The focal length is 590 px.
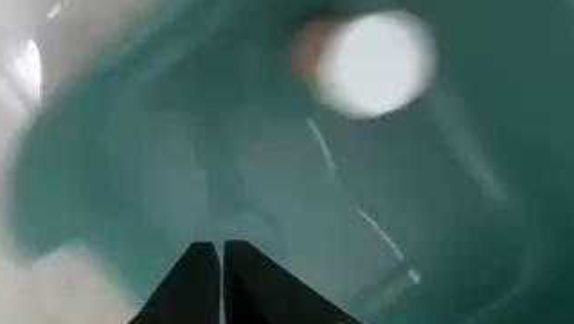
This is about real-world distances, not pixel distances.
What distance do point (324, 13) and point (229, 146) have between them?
0.190ft

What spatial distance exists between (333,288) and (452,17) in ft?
0.366

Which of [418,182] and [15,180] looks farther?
[418,182]

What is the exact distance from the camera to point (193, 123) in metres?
0.217

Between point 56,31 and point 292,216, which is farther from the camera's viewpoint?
point 292,216

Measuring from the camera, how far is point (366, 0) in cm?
21.5

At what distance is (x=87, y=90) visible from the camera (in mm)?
207

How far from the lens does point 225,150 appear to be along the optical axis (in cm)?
22.1

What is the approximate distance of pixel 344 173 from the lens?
0.232 m

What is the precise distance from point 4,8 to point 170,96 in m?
0.066

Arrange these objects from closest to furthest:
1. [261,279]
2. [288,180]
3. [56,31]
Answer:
[261,279] < [56,31] < [288,180]

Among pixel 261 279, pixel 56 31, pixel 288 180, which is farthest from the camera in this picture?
pixel 288 180

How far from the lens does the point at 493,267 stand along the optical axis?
0.257 metres

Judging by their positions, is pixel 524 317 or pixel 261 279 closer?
pixel 261 279

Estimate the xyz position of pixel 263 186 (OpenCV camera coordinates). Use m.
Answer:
(-0.010, 0.009, 0.227)

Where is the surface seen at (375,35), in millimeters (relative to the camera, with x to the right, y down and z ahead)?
(21, -31, 154)

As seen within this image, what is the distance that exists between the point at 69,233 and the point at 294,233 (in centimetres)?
8.8

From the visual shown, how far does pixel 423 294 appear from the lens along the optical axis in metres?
0.255

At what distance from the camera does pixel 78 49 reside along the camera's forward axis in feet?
0.666

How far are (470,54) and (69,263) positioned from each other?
16.6cm

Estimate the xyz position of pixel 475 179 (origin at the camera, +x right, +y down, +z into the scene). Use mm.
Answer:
(71, 7, 245)

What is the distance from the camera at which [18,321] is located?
224mm

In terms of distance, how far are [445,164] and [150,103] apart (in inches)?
4.51
